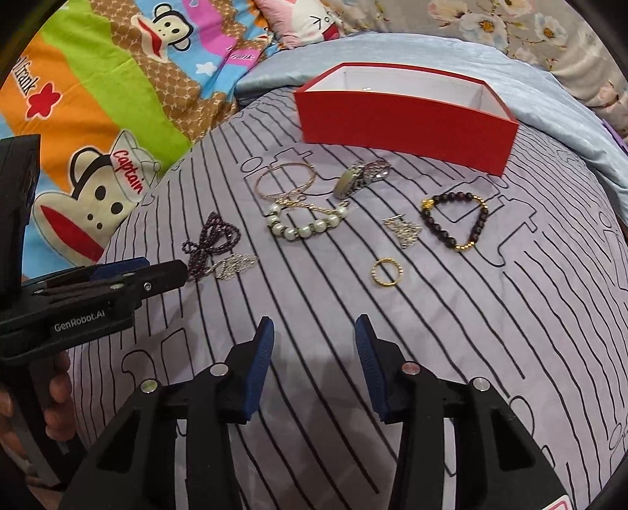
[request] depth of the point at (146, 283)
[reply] 0.112 metres
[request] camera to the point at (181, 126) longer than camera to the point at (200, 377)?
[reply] yes
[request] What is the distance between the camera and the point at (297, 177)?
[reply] 0.224 metres
